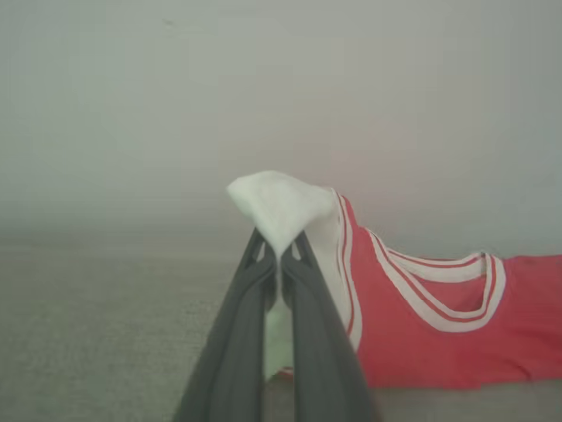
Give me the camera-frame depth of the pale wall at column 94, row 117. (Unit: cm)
31.6
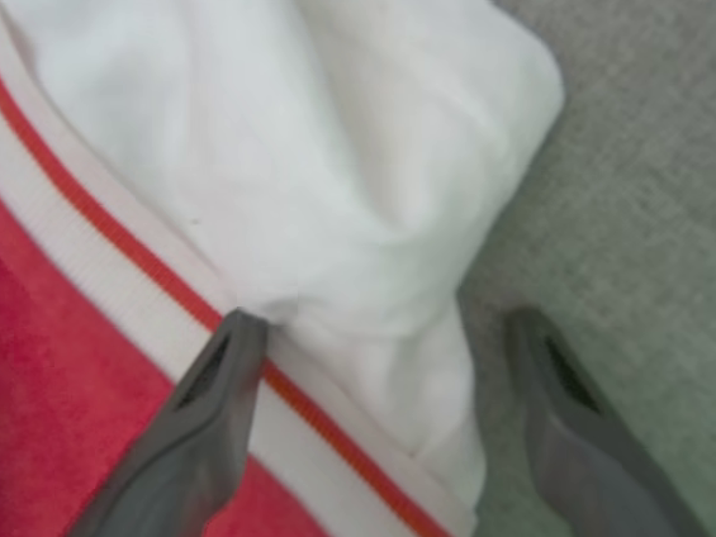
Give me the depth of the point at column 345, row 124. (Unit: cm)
8.7
